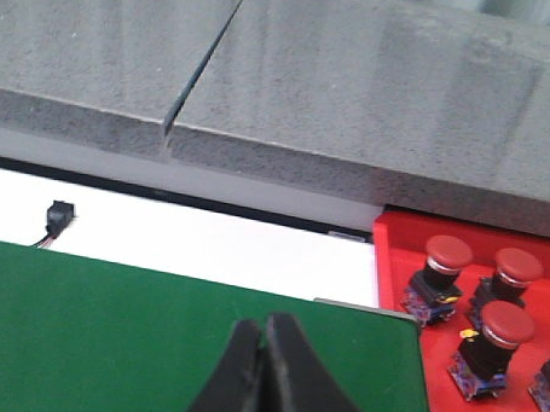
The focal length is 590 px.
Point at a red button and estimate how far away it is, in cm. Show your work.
Location: (450, 251)
Edges: (427, 252), (472, 252)
Apparent span = 472 − 427 = 45 px
Real span ≈ 3.7 cm
Depth = focal length × real span / apparent span = 590 × 3.7 / 45 = 48.5 cm
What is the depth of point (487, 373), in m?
0.442
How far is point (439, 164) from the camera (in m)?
0.564
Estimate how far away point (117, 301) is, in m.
0.394
